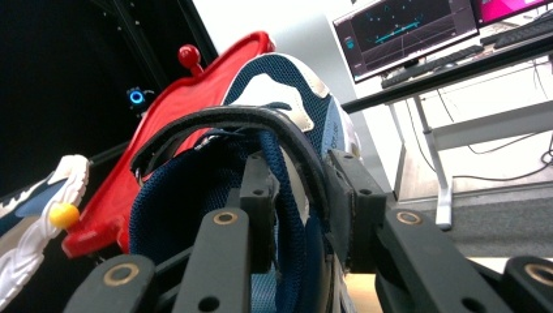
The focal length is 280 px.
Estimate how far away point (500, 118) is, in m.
1.396
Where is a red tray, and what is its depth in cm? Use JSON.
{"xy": [183, 106], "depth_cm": 41.6}
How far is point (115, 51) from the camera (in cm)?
141.2
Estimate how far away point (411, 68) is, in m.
1.480
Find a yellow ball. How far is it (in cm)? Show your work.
Position in the image: (63, 215)
Endpoints: (63, 202), (63, 228)
Span in the image = 228 - 202 = 26 px
Actual span: about 3.2 cm
Distance = focal length * actual span / span in the image = 280 * 3.2 / 26 = 34.5 cm
